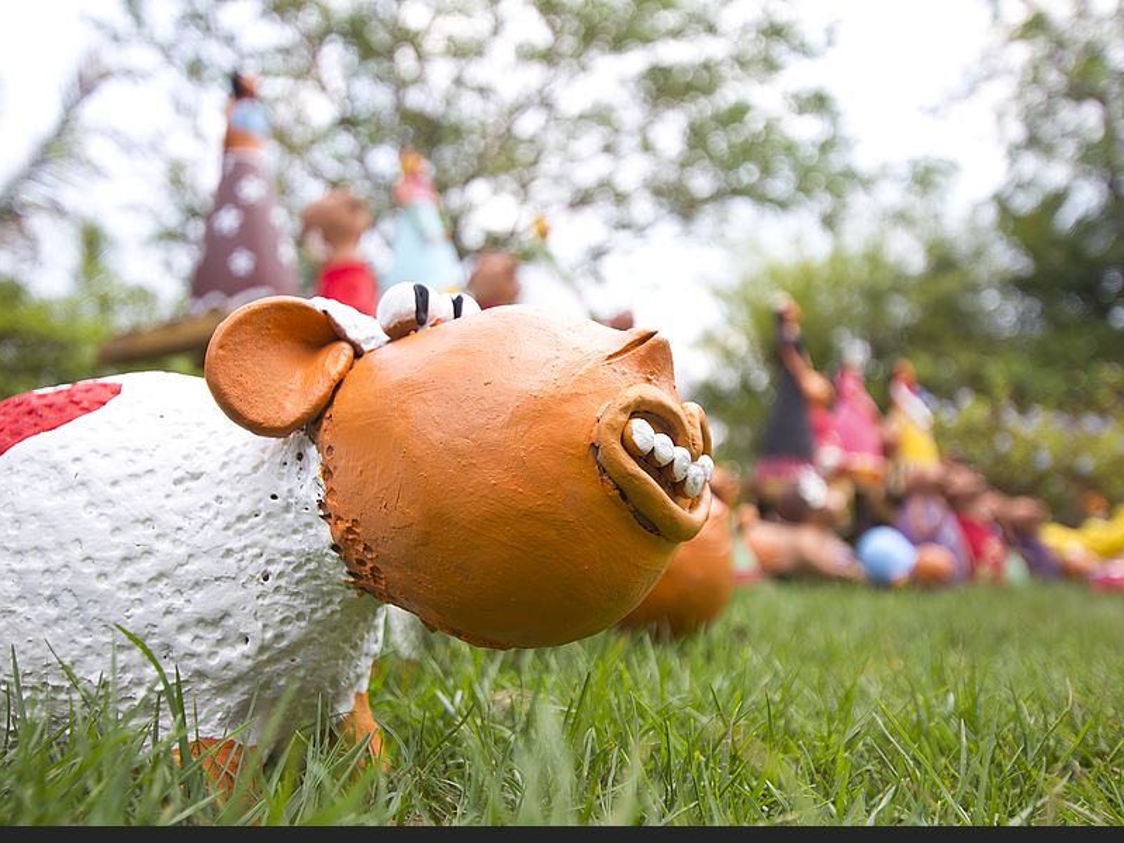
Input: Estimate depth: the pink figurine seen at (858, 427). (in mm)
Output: approx. 2740 millimeters
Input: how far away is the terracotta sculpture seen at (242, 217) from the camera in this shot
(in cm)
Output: approx. 152.9 centimeters
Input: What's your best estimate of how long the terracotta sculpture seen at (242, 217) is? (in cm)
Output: approx. 25.2 centimeters
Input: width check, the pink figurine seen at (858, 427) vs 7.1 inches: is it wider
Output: nope
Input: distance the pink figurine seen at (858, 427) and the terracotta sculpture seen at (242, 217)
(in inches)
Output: approx. 62.4 inches
